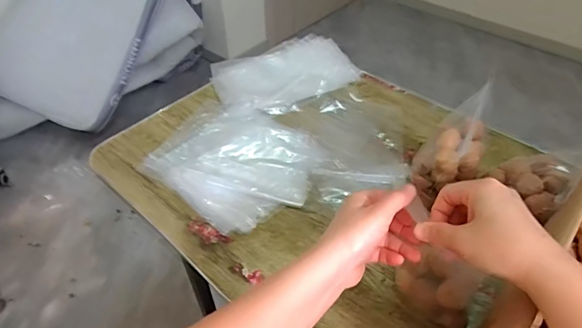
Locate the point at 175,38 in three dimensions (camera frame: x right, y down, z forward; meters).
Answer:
(-0.516, -0.560, 1.845)

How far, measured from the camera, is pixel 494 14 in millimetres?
2332

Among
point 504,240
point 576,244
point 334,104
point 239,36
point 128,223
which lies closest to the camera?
point 504,240

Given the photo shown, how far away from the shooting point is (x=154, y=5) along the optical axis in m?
1.650

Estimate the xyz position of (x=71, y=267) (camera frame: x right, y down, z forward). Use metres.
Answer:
(-0.777, 0.367, 1.461)

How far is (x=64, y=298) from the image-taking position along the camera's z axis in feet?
4.551

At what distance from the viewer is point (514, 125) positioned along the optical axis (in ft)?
5.532

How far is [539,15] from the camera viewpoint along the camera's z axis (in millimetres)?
2229

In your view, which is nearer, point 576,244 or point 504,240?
point 504,240

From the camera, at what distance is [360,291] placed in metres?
0.536

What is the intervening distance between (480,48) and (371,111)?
78.58 inches

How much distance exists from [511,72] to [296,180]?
2.218 m

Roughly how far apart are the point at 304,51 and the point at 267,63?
0.086 m

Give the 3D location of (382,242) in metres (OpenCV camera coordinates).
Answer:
(0.098, 0.084, 0.440)

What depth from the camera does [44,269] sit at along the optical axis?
146.1 centimetres

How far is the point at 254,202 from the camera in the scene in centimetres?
62.2

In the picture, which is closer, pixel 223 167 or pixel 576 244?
pixel 576 244

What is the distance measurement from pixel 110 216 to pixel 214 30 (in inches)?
40.72

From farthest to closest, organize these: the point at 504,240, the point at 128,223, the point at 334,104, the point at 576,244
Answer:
the point at 128,223, the point at 334,104, the point at 576,244, the point at 504,240

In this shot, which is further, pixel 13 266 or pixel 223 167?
pixel 13 266

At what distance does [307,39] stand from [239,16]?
122.0cm

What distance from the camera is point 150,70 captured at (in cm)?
193.3

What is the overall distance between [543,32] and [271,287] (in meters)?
2.481
